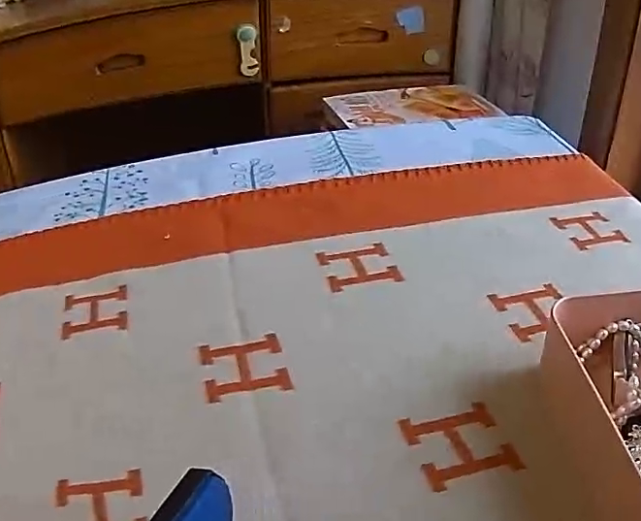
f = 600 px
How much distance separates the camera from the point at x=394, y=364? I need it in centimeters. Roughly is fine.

31 cm

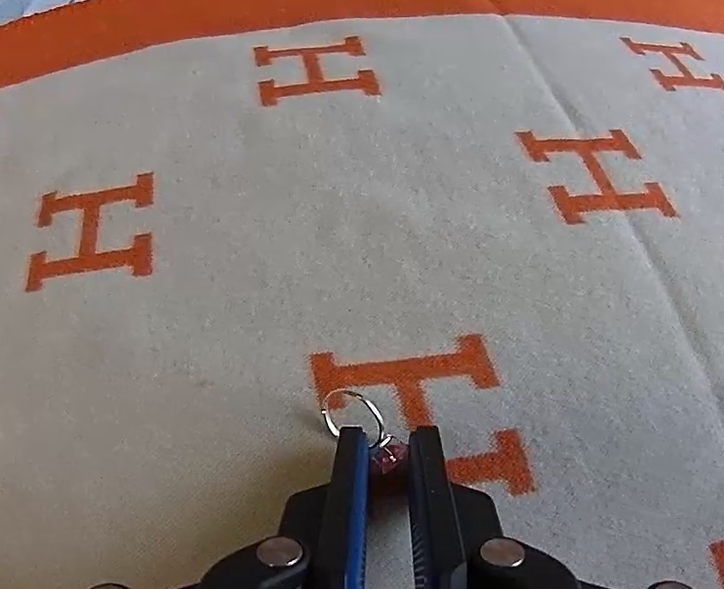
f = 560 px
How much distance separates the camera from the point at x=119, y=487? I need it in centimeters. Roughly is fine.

12 cm

